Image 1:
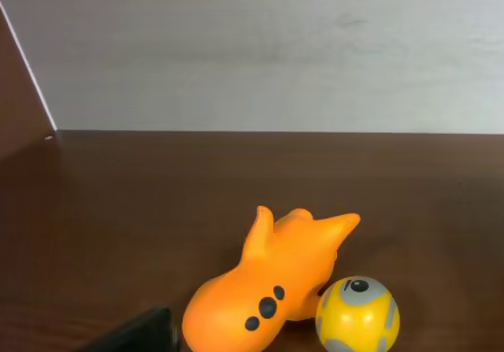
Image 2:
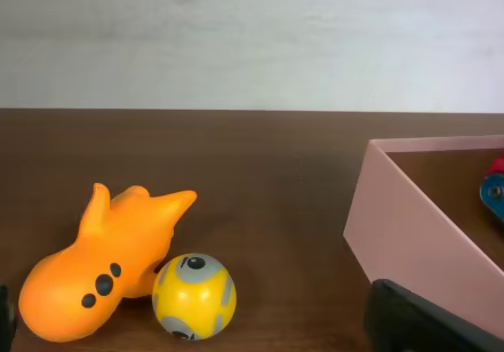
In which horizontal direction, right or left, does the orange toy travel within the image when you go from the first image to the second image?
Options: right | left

left

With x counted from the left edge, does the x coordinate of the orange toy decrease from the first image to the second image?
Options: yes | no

yes

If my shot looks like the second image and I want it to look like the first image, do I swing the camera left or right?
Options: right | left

left

